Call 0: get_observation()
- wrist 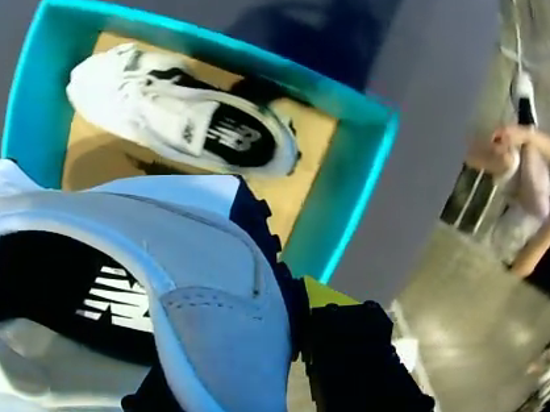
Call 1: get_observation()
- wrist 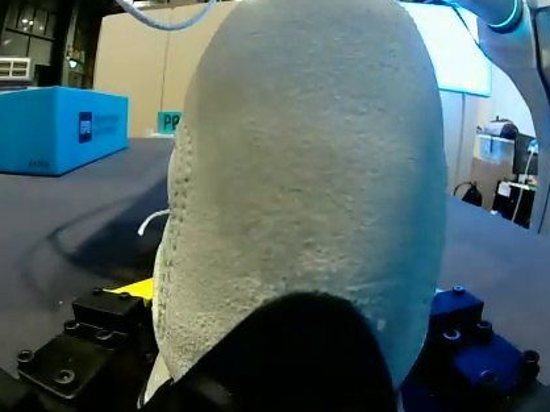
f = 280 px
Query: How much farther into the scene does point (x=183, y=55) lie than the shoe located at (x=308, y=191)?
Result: Point (x=183, y=55) is 202.5 cm farther back.
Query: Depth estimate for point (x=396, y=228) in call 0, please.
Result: Close to 41.6 cm.
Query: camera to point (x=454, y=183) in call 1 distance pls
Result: 233.5 cm or so.
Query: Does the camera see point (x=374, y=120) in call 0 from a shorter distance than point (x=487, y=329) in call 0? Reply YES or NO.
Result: YES
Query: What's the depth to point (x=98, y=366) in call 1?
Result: Point (x=98, y=366) in call 1 sits about 4.6 cm away.
